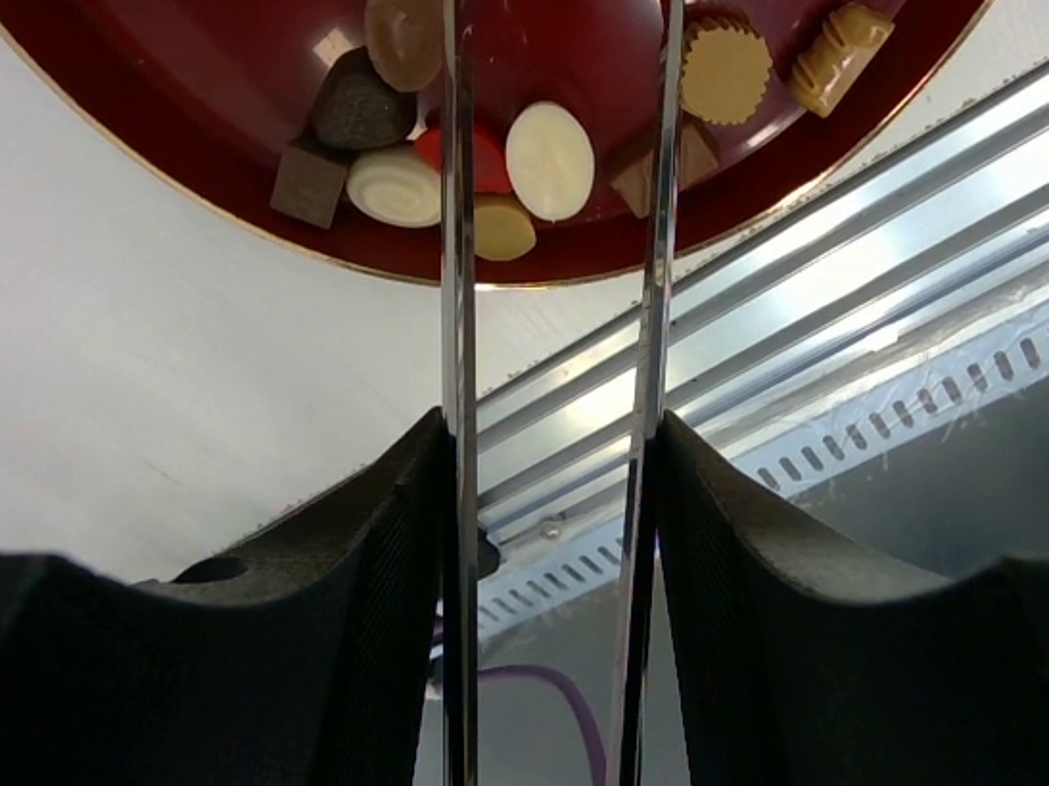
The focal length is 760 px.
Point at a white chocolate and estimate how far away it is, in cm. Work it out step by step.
Position in the image: (551, 158)
Opposite edges: (550, 104), (550, 221)
Apparent size = 221 - 104 = 117 px
Actual size: about 3.8 cm
Depth = focal length * actual size / apparent size = 760 * 3.8 / 117 = 24.7 cm
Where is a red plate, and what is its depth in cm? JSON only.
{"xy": [196, 52], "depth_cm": 23.3}
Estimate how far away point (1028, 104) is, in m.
0.250
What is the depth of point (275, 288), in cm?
28.6
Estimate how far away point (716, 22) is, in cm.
21.9
